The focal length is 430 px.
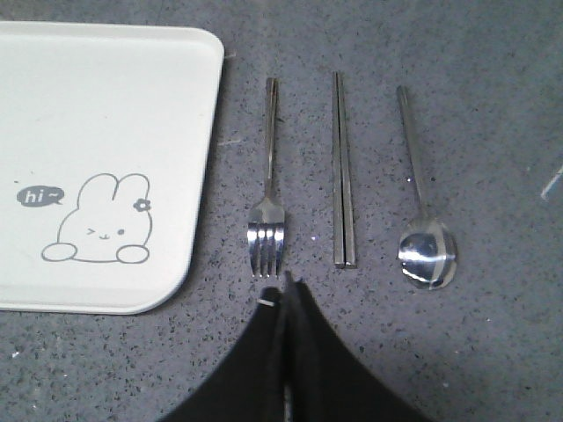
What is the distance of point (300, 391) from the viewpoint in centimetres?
7.3

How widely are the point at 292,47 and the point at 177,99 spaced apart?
4.69 inches

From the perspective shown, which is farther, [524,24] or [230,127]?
[524,24]

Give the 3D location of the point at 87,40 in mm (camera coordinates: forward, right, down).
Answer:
(395, -173, -145)

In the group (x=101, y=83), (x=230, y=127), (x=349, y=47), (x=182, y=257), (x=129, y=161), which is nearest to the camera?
(x=182, y=257)

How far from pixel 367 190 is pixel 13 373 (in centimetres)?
24.4

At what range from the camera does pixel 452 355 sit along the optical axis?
0.814 ft

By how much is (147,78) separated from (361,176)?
19.9cm

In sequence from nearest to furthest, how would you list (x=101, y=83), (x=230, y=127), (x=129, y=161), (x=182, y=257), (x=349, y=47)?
(x=182, y=257) → (x=129, y=161) → (x=230, y=127) → (x=101, y=83) → (x=349, y=47)

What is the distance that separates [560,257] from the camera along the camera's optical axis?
28.3 centimetres

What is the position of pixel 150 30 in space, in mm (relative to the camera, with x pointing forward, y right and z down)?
(390, -114, -152)

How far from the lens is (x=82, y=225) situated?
0.289 m

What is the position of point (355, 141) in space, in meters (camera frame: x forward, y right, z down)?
(0.336, 0.060, -0.046)

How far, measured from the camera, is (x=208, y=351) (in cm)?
24.7

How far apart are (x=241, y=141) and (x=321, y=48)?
13.1cm

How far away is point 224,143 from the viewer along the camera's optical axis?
0.333 m

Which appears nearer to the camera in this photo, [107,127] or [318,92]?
[107,127]

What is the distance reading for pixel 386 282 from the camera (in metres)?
0.272

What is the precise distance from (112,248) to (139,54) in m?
0.192

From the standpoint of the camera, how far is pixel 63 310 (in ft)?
0.823

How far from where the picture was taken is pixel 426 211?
300 mm

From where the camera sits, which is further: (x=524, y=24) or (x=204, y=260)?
(x=524, y=24)

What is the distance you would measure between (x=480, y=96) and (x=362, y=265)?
0.633 ft
